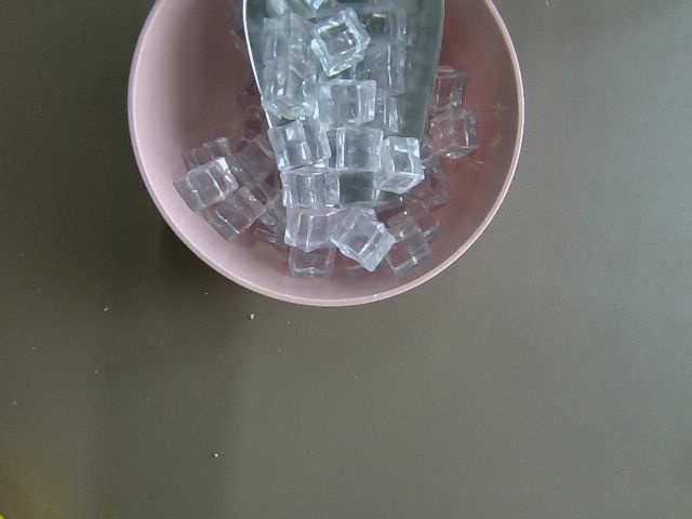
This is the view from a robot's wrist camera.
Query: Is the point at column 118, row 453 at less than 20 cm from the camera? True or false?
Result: False
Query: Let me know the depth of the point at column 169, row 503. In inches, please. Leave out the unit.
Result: 13.6
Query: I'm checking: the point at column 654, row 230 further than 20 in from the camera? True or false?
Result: False
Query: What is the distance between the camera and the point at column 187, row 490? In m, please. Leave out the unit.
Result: 0.347
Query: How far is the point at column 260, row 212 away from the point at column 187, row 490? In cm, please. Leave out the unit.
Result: 20.4
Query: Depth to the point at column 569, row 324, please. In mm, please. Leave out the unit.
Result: 362
